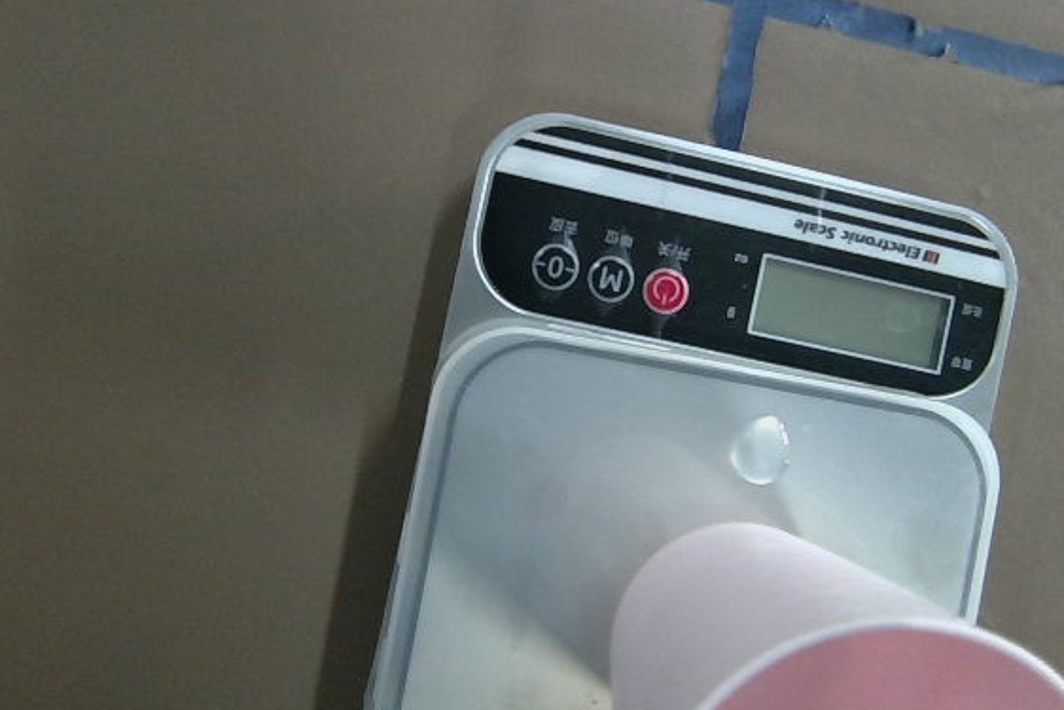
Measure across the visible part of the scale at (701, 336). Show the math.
Actual size ≈ 15.0 cm
Edges: (426, 425), (987, 543)
Apparent size = √((987 - 426)² + (543 - 425)²) = 573 px
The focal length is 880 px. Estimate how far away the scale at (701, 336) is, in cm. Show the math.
Distance from the camera = focal length · actual size / apparent size = 880 · 15.0 / 573 = 23.0 cm
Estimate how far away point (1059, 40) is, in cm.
25.6
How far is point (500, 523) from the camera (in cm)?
21.4
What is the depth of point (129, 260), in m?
0.23
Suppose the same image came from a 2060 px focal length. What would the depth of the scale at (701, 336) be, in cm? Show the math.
Distance from the camera = focal length · actual size / apparent size = 2060 · 15.0 / 573 = 53.9 cm
